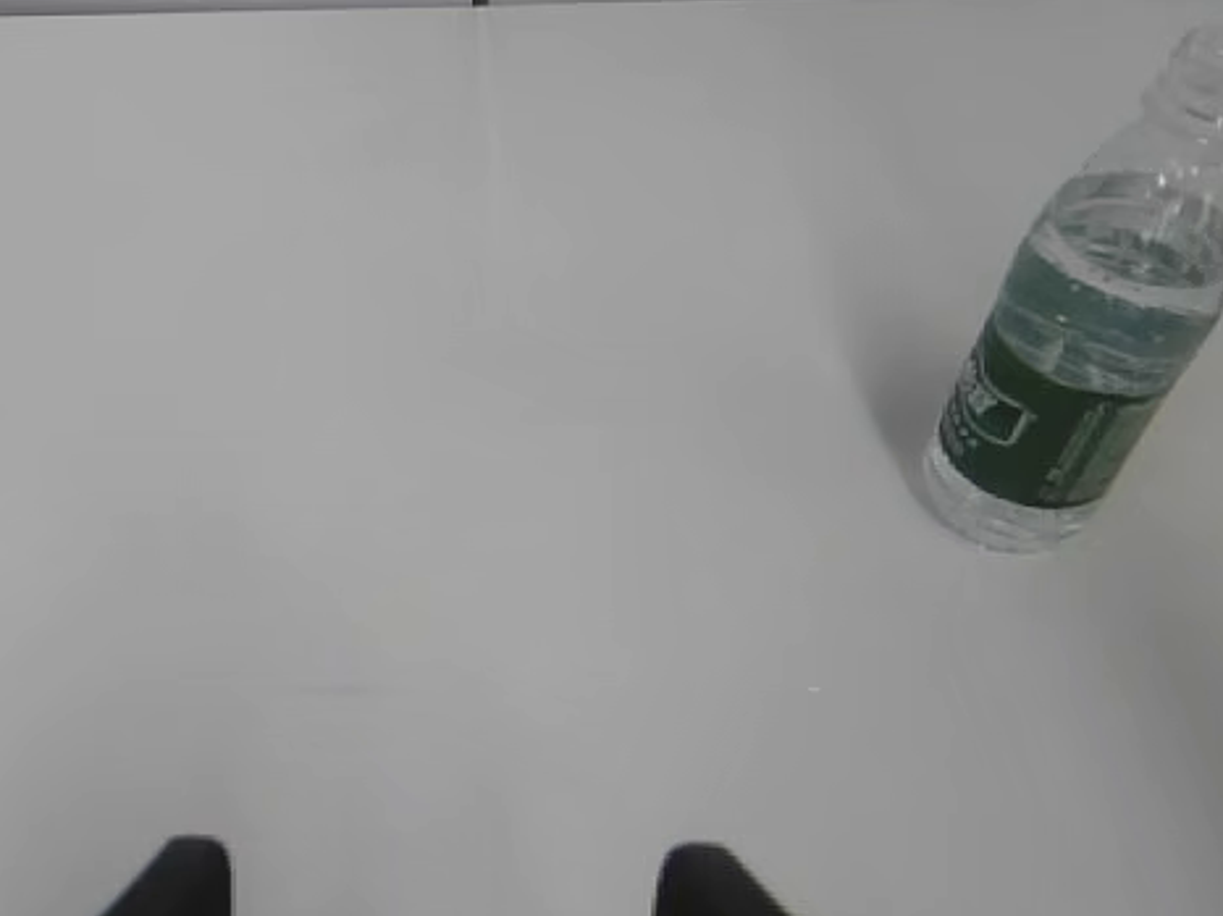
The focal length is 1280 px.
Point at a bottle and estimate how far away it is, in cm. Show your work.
Pixel: (1090, 318)
Endpoints: (1030, 231), (1203, 345)
Size in the image = sqrt((1203 - 1030)**2 + (345 - 231)**2) = 207 px
Real size ~ 5.9 cm
Depth = focal length * real size / size in the image = 1280 * 5.9 / 207 = 36.5 cm
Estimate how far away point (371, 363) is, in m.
0.516
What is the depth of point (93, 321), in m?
0.529
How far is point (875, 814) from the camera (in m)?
0.388
